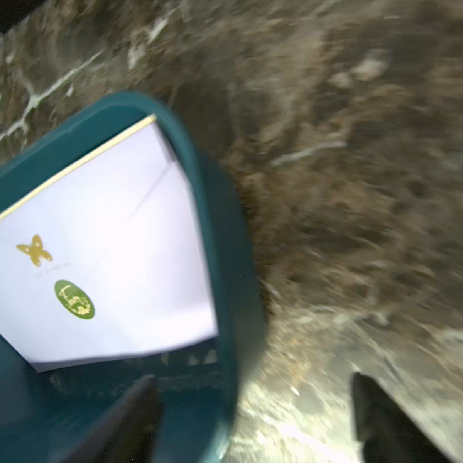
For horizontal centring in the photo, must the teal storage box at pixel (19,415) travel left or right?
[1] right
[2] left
1
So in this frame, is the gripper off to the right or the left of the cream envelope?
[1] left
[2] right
2
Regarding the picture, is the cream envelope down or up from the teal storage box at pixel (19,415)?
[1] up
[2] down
1
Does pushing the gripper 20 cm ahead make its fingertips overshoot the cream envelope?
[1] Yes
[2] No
1
